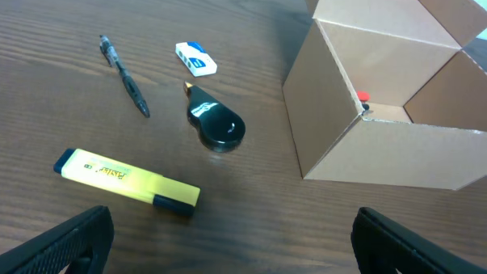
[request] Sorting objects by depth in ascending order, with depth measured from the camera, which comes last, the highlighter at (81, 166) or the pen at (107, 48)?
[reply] The pen
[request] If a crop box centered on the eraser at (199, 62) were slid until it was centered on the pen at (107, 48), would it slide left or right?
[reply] Left
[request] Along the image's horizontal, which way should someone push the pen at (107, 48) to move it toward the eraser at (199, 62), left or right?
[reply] Right
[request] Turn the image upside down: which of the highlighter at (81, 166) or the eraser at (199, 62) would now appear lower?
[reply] The eraser
